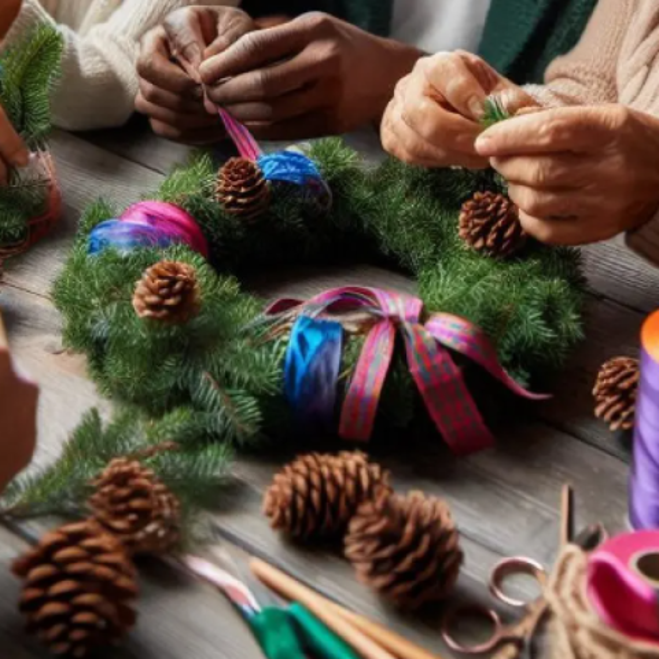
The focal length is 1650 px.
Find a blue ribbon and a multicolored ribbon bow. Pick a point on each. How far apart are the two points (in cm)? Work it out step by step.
Blue ribbon: pixel (313, 370), depth: about 93.4 cm
Multicolored ribbon bow: pixel (420, 361), depth: about 93.9 cm
Offset in the image plane: about 6.1 cm
Depth offset = 93.9 - 93.4 = 0.5 cm
Distance = sqrt(offset in the image plane^2 + depth offset^2) = sqrt(6.1^2 + 0.5^2) = 6.1 cm
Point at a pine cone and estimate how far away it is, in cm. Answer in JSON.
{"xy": [321, 493], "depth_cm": 87.4}
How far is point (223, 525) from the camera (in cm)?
89.5
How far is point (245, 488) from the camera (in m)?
0.921
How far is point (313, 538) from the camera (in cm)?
88.5
